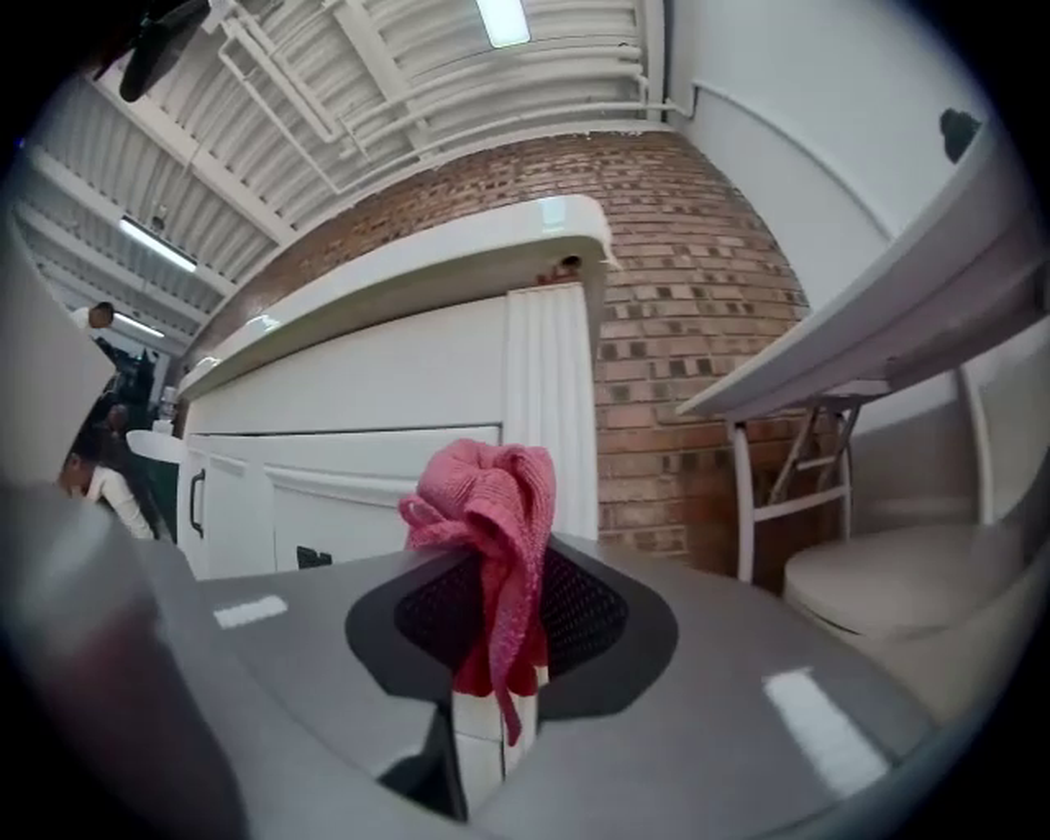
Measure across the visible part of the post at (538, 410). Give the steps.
True size ≈ 4.9 cm
Endpoints: (505, 412), (592, 409)
Size in pixels = √((592 − 505)² + (412 − 409)²) = 87 px
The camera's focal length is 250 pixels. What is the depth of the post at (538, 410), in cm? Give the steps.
Distance from the camera = focal length × true size ÷ size in pixels = 250 × 4.9 ÷ 87 = 14.1 cm
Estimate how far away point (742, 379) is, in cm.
27.8
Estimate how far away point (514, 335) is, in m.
0.153
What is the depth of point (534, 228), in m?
0.129
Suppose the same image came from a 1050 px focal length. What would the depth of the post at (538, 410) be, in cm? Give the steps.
Distance from the camera = focal length × true size ÷ size in pixels = 1050 × 4.9 ÷ 87 = 59.1 cm
